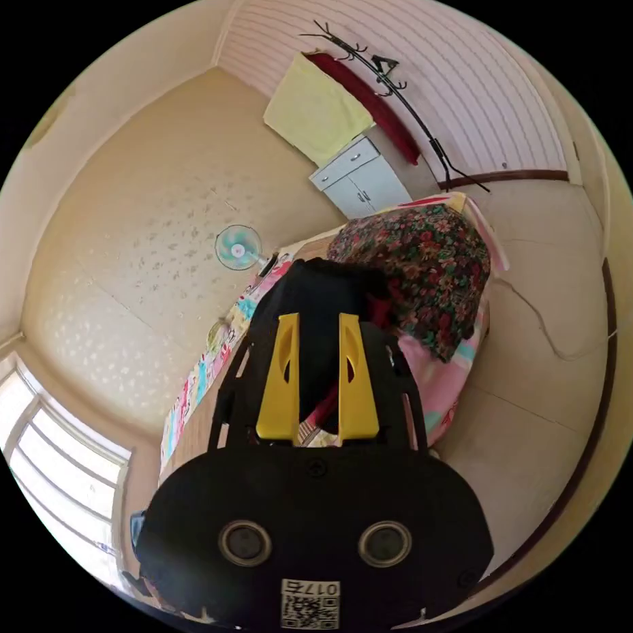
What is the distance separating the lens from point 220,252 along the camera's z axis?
161.0cm

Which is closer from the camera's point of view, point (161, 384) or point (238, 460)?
point (238, 460)

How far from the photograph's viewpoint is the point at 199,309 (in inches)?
73.71

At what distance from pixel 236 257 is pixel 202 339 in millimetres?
1018

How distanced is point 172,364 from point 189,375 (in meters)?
0.245

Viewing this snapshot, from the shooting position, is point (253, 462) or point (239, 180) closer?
point (253, 462)

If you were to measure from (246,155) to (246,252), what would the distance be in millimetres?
1232

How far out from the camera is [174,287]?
5.638 ft

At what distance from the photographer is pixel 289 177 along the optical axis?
73.43 inches

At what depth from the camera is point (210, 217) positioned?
171.4 centimetres

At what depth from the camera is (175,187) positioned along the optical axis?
1.456 metres

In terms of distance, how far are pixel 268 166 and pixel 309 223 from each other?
84.0 cm

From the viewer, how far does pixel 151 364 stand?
1.732 metres

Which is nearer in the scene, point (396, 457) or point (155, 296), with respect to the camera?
point (396, 457)

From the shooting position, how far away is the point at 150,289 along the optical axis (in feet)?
5.251

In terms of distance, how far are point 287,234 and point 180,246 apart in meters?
1.185

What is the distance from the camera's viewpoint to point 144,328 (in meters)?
1.640

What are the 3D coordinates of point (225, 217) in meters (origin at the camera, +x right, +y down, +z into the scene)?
(-0.980, -1.065, 1.774)

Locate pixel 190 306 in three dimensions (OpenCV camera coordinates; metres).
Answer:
(-1.373, -0.118, 1.825)

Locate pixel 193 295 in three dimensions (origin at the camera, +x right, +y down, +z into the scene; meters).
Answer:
(-1.325, -0.234, 1.820)

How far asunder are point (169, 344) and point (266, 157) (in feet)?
7.870
